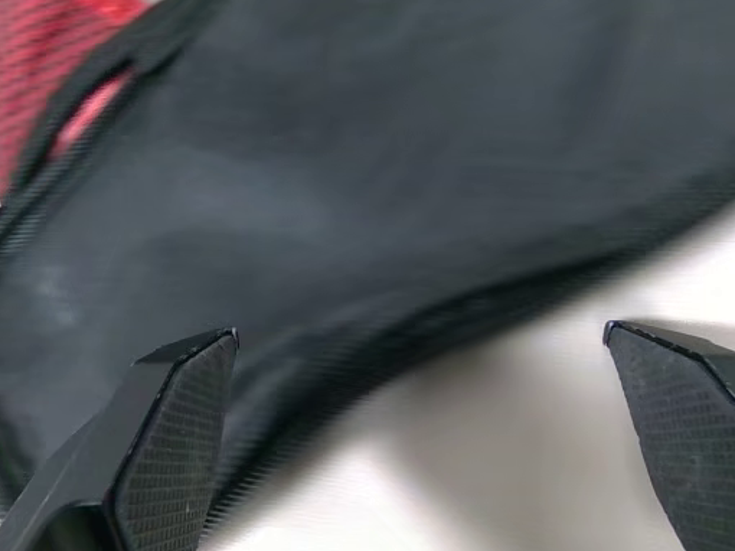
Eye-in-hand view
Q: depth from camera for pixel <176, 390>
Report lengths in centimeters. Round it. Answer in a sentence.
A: Pixel <176, 390> lies at roughly 7 centimeters from the camera.
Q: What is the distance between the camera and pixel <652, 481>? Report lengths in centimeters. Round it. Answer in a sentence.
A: Pixel <652, 481> is at a depth of 9 centimeters.
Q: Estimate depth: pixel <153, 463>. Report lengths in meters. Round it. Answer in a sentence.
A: Pixel <153, 463> sits 0.07 meters from the camera.
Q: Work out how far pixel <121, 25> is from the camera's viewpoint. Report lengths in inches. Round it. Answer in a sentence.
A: Relative to the camera, pixel <121, 25> sits at a depth of 8 inches.
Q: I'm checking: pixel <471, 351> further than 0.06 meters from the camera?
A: Yes.
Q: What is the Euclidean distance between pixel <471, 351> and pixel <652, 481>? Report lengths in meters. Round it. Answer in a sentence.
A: The vector from pixel <471, 351> to pixel <652, 481> has a length of 0.04 meters.
